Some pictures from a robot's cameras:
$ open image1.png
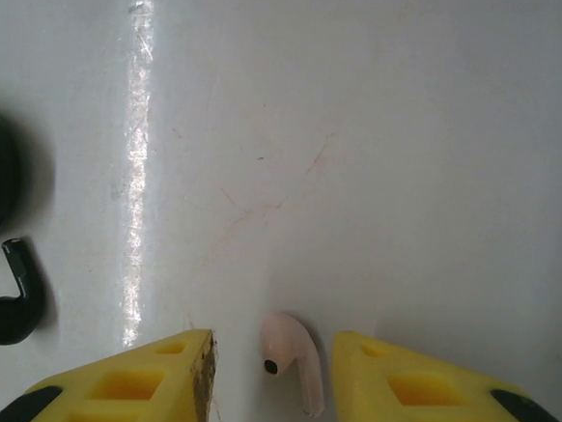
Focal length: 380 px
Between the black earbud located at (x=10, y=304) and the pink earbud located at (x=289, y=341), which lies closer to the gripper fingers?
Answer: The pink earbud.
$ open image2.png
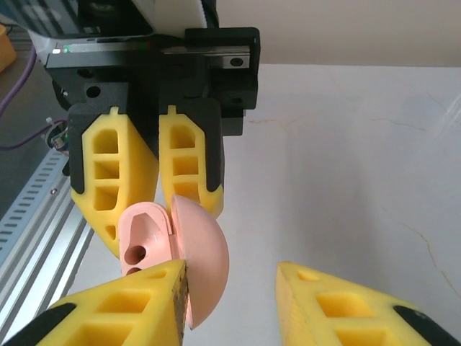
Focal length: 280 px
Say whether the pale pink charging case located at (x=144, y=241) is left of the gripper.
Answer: Yes.
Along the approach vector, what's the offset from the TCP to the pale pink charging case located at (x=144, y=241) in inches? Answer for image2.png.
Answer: 0.7 inches.
